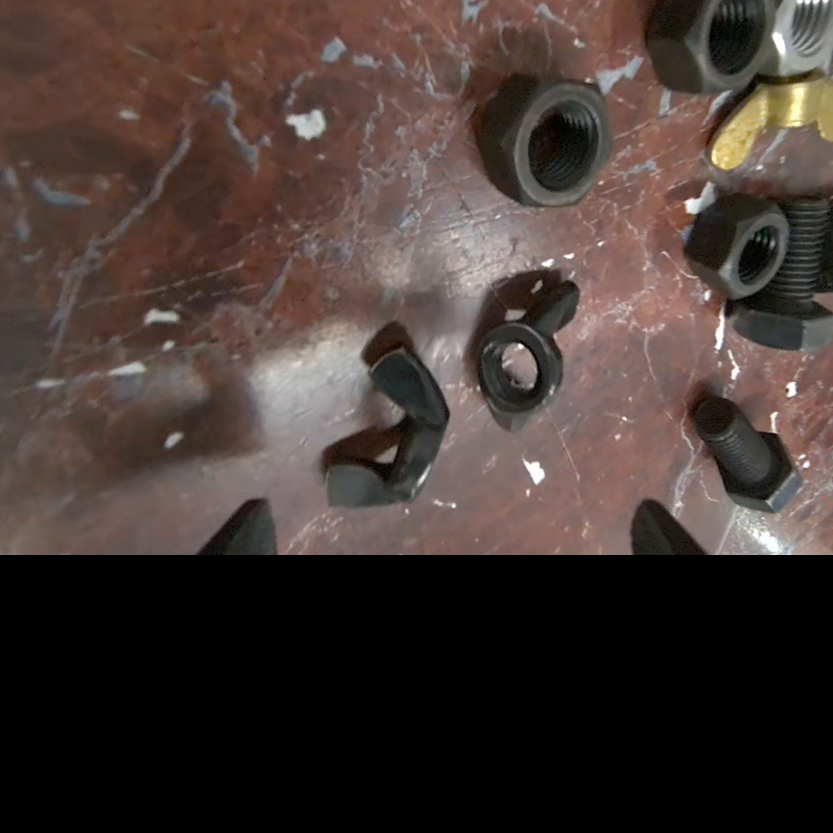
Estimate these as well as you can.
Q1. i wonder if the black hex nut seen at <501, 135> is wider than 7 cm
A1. no

